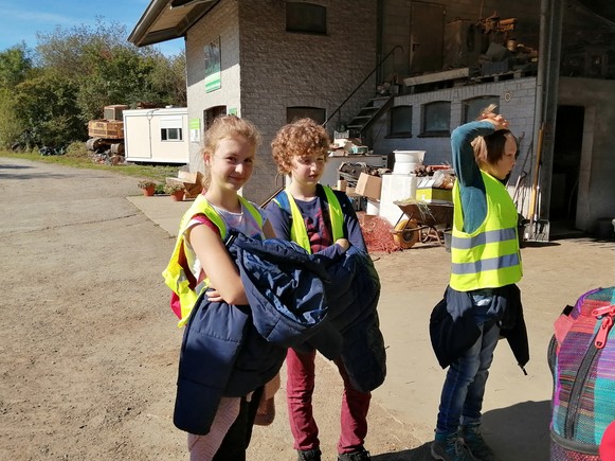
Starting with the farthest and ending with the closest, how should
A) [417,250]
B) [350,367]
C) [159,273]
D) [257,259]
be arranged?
[417,250]
[159,273]
[350,367]
[257,259]

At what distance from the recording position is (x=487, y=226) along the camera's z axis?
2.54 metres

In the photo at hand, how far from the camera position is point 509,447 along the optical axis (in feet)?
9.38

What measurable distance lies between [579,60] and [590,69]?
26cm

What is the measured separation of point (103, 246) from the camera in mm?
8537

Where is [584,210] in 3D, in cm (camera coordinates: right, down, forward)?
(531, -38, 981)

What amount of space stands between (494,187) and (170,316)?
359 centimetres

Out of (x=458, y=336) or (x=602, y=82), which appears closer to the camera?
(x=458, y=336)

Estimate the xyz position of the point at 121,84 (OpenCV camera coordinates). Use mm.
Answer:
(-12892, -10113, 36308)

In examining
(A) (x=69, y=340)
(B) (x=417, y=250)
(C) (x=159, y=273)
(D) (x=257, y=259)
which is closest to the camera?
(D) (x=257, y=259)

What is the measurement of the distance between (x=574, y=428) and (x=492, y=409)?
229cm

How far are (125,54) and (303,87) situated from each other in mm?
29910

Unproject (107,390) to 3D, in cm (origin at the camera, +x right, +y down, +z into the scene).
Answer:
(-138, 110, 362)

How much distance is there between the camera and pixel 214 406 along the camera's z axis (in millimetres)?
1740

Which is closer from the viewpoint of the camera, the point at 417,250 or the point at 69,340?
the point at 69,340

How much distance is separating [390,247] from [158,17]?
8.97 metres

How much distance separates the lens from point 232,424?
1.86 meters

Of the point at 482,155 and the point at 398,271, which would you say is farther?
the point at 398,271

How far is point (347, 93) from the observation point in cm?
1333

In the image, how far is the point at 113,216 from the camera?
38.0 ft

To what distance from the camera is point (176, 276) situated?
1.98 m

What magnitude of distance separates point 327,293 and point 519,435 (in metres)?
1.79

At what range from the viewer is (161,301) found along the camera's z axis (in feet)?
18.4
